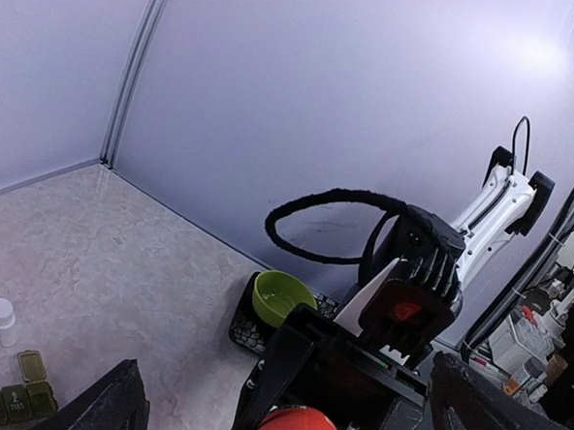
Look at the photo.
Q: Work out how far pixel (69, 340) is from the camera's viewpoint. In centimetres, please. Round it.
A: 36 cm
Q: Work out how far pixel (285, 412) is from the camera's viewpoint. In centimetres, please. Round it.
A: 14 cm
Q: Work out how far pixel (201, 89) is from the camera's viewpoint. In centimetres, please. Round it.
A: 70 cm
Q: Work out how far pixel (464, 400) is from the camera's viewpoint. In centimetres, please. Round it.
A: 7 cm
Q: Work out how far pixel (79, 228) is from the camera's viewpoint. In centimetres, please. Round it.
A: 53 cm
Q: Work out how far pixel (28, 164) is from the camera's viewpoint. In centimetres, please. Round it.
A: 57 cm
